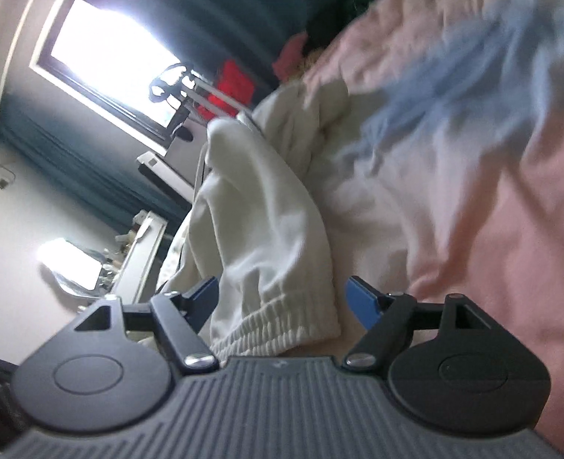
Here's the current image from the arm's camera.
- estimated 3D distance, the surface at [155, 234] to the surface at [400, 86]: 1.82 m.
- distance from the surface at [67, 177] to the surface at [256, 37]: 1.76 m.
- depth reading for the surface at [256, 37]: 1.25 m.
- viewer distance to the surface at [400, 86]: 0.27 m.
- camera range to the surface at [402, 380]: 0.05 m.
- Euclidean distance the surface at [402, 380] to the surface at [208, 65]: 1.68 m.
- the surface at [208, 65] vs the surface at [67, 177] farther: The surface at [67, 177].
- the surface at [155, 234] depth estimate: 1.77 m.
